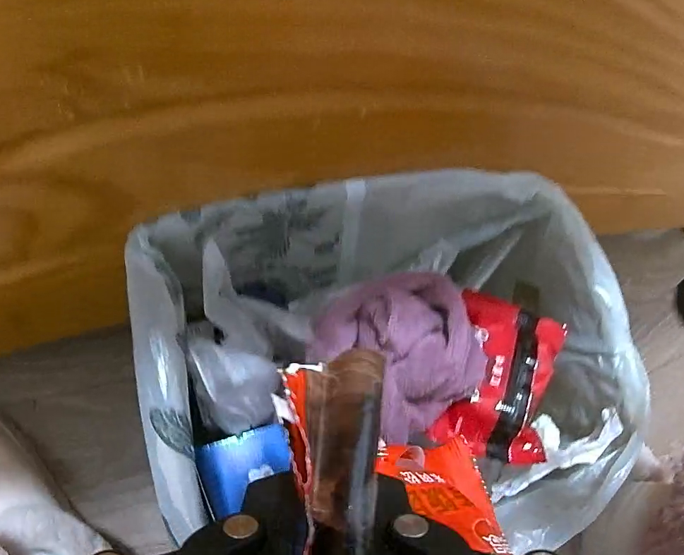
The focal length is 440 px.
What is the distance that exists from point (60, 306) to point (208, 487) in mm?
145

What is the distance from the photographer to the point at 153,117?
0.130 metres

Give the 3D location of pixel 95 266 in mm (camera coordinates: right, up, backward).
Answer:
(-127, 9, -200)

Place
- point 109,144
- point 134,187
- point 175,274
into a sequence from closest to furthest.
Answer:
1. point 109,144
2. point 134,187
3. point 175,274

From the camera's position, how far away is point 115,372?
32.7cm

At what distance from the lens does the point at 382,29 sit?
0.125 m

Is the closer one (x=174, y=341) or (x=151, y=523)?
(x=174, y=341)

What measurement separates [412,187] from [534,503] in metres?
0.190

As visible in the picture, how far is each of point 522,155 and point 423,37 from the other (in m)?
0.121

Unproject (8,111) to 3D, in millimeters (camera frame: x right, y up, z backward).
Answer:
(-101, 56, -98)

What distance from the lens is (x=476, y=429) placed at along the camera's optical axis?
0.660 feet

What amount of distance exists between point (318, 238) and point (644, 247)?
0.609 m

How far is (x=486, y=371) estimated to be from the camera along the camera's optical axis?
8.11 inches

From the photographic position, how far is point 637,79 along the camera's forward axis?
0.169 meters

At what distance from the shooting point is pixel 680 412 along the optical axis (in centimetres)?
47.6

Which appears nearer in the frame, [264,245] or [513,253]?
[264,245]

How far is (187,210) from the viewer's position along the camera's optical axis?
0.185 m

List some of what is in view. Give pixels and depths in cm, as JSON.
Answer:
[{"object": "bin", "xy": [159, 311], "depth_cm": 17.5}, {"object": "blue carton", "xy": [236, 465], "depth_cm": 18.7}, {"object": "crumpled purple cloth", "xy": [398, 332], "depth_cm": 18.6}, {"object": "red packet", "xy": [510, 381], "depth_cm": 20.4}]
